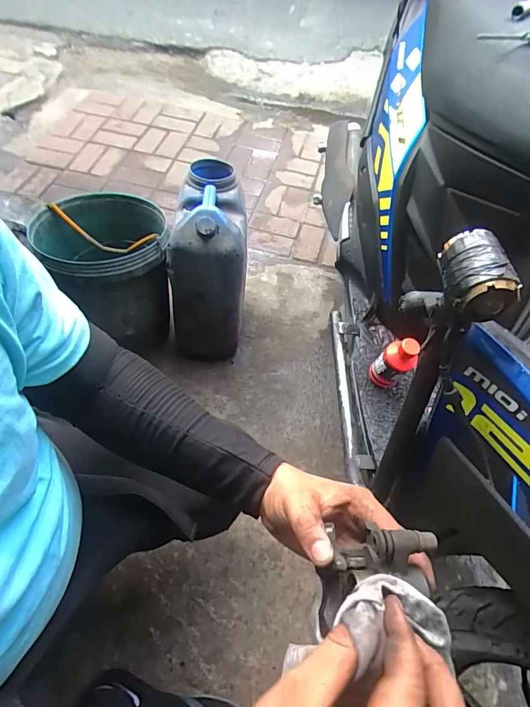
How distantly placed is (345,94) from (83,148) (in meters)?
1.464

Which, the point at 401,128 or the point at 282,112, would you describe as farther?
the point at 282,112

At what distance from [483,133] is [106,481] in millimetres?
709

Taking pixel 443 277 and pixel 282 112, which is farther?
pixel 282 112

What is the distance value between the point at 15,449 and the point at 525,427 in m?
0.374

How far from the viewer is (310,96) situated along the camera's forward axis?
215.9 centimetres

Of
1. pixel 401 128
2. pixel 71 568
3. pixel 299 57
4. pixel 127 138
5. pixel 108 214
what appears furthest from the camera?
pixel 299 57

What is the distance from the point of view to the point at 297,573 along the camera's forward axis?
77.6cm

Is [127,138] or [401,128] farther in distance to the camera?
[127,138]

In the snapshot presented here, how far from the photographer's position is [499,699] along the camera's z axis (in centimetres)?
67.4

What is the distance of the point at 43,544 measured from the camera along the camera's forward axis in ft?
1.082

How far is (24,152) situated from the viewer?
1773 millimetres

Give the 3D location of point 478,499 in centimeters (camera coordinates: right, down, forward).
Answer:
(27.2, 18.6, 50.1)

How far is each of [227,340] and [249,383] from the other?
130 millimetres

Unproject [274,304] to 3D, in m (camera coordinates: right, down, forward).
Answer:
(0.030, -0.163, 1.309)

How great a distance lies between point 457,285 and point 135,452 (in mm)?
344

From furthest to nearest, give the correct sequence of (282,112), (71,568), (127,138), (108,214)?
(282,112), (127,138), (108,214), (71,568)

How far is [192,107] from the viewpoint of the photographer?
80.90 inches

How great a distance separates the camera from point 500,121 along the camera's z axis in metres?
0.536

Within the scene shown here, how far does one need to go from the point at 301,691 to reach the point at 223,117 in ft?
7.682

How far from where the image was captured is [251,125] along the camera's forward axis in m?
2.009

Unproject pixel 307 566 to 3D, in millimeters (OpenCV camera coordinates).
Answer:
(84, 423, 783)

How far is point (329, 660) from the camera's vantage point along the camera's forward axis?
0.221 metres
